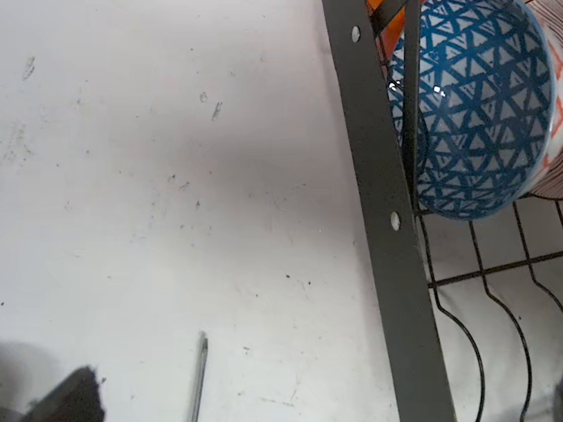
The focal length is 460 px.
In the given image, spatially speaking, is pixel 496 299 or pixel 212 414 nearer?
pixel 212 414

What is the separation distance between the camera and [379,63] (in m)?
0.218

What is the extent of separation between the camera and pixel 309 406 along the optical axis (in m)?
0.259

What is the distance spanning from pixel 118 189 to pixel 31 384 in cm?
8.7

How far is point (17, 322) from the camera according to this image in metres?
0.235

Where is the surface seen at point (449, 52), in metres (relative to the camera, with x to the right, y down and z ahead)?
(0.096, -0.084, 0.247)

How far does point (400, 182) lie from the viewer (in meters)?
0.213

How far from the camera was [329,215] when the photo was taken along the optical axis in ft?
0.917

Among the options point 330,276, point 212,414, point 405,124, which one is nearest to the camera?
point 405,124

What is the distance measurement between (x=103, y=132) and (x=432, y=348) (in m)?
0.191

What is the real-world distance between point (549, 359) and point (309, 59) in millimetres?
234

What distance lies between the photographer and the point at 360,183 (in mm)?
255

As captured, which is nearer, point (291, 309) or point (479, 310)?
point (291, 309)

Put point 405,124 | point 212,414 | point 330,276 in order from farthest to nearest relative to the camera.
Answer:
point 330,276 → point 212,414 → point 405,124

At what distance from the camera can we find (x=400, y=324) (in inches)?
9.07

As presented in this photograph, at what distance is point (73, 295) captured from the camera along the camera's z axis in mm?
241

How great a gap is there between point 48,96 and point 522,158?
240 millimetres

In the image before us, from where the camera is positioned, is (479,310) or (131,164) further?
(479,310)

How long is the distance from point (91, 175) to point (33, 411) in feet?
0.583

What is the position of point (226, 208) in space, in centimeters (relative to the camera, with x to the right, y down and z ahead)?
(-2.8, -0.3, 26.5)

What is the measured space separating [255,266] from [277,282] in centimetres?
1.5

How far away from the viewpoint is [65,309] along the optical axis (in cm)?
24.0

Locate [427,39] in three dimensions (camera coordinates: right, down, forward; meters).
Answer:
(0.088, -0.096, 0.259)
